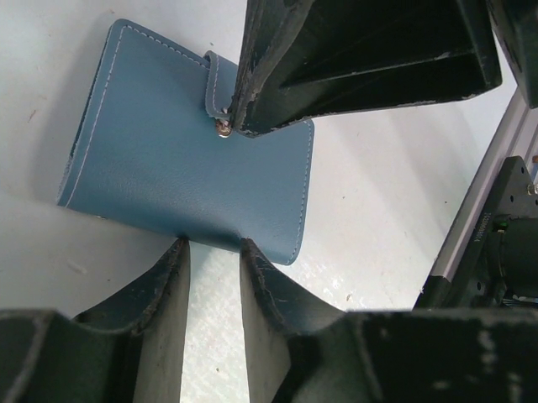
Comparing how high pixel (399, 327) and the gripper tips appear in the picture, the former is lower.
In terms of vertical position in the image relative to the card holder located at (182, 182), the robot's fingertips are further down.
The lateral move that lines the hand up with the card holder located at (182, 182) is 0.012 m to the left.
